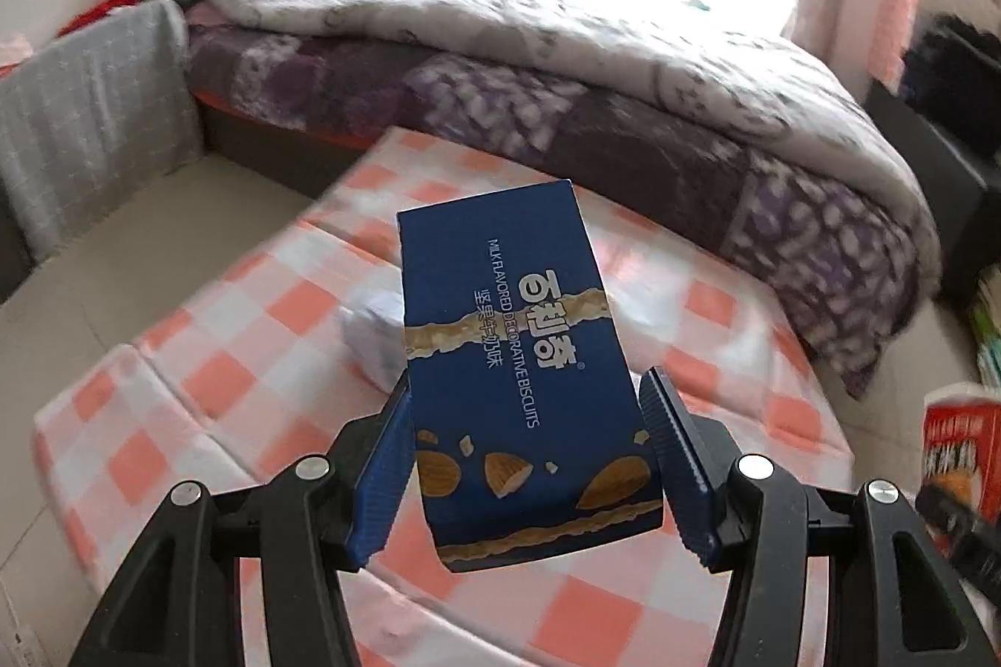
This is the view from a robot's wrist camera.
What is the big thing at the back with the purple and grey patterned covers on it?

It is a bed.

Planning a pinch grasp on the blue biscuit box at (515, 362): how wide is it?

approx. 5.1 cm

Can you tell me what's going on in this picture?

A black gripper with blue pads is holding a dark blue box of biscuits over a pink-and-white checked surface, with a bed behind it.

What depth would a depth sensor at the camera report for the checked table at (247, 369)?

approx. 32.3 cm

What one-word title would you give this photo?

Biscuits

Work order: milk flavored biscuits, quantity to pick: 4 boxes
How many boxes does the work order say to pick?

The work order says to pick 4 boxes.

